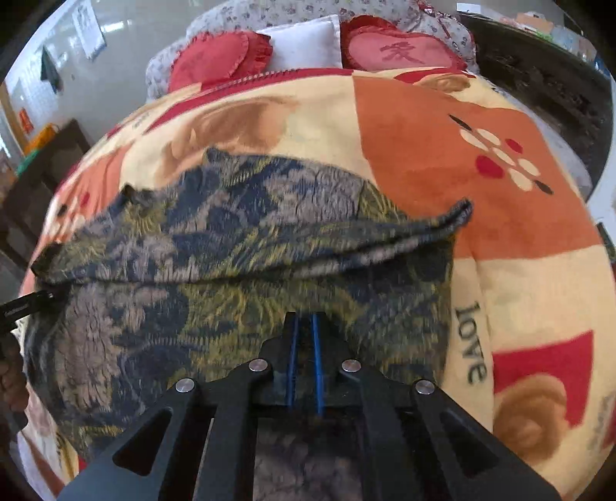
**Question:** Of point 234,123 and point 502,305, which has the smaller depth?
**Answer:** point 502,305

**Question:** Give an estimate of the distance between point 397,144 and point 478,333. Give it in centimeters.
**Answer:** 16.0 cm

**Question:** Is distance camera to point 228,161 smaller than 10 cm?
**Answer:** no

**Question:** Could you estimate how far point 478,333 is from the camera? Give it in centimeters.
**Answer:** 11.8 cm

